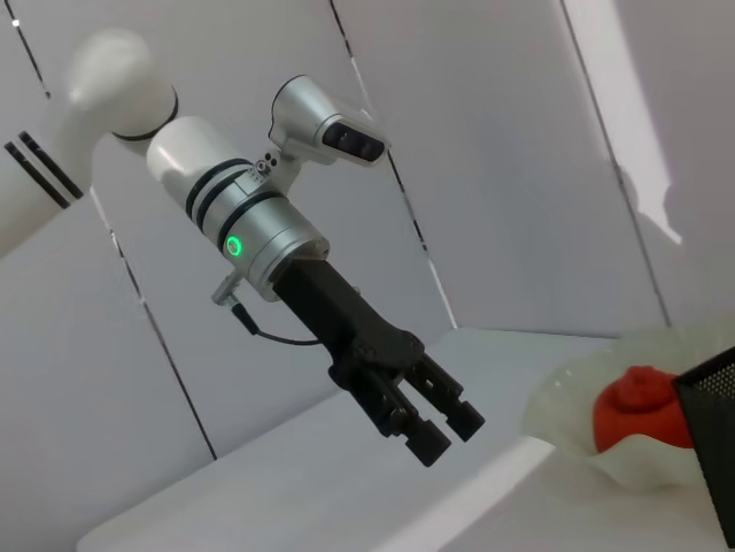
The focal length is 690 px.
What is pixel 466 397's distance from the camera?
0.780 meters

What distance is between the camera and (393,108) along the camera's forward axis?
98.9 centimetres

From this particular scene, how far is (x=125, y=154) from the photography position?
0.909 meters

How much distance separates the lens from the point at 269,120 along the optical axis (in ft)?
3.216

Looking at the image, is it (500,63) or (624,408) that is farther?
(500,63)

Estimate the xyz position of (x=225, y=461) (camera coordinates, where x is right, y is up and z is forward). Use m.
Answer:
(-0.191, -0.234, 0.891)

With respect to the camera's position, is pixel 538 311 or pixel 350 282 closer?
pixel 538 311

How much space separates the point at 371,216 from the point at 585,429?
55.6cm

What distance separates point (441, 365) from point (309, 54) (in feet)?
1.560

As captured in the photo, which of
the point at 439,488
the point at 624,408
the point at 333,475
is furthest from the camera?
the point at 333,475

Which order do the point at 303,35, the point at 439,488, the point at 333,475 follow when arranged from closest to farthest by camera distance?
1. the point at 439,488
2. the point at 333,475
3. the point at 303,35

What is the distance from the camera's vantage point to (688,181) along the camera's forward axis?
2.056 feet

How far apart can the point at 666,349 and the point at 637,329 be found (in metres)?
0.158

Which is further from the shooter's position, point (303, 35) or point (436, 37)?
point (303, 35)

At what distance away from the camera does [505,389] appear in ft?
2.506

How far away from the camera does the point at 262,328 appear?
995 mm

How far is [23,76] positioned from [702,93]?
0.755 metres

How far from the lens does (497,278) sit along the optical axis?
3.072 feet

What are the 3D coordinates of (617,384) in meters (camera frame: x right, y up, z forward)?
(0.183, -0.081, 0.528)

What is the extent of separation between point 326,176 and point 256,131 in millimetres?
117

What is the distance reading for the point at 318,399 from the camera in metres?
1.033

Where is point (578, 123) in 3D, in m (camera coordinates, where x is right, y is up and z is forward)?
(0.206, 0.156, 0.708)

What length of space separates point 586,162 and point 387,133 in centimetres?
37.7
